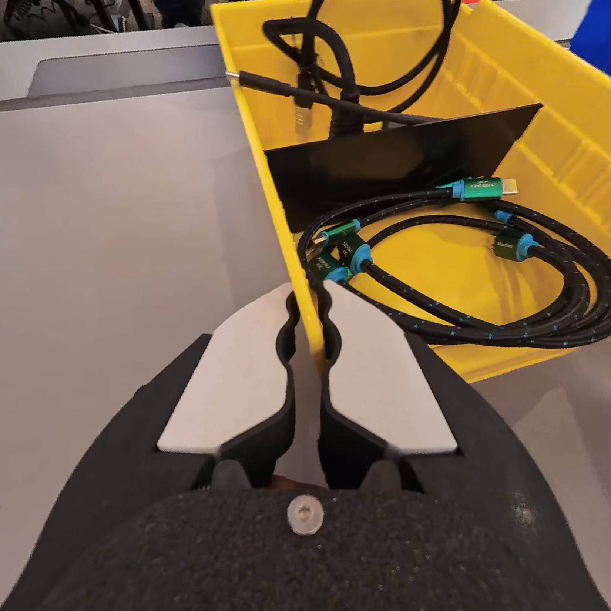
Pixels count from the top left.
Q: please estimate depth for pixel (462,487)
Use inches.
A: About 2.2 in from the camera.
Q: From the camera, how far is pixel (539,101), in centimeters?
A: Around 20.3 cm.
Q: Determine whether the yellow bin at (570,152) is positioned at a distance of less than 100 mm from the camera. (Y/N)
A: N
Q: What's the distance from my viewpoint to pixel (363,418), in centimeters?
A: 6.8 cm from the camera.
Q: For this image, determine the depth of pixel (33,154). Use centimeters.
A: 29.9 cm or so.
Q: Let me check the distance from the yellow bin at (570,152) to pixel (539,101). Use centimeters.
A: The distance is about 4.4 cm.
